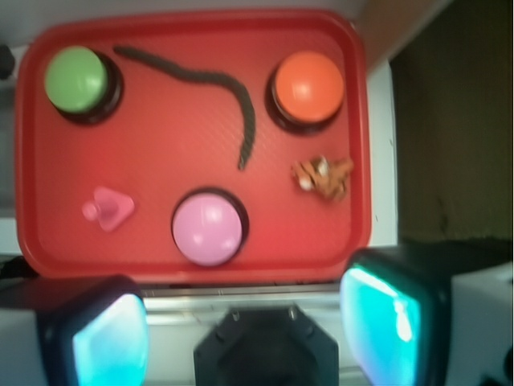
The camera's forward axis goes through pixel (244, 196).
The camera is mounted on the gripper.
quick one: x, y, z of the pink button from the camera in m? axes x right, y up, z backward.

(-0.037, -0.031, -0.261)

Give the bolt's coordinates in the camera frame, in m, with axes x right, y up, z backward.

(-0.143, -0.014, -0.272)

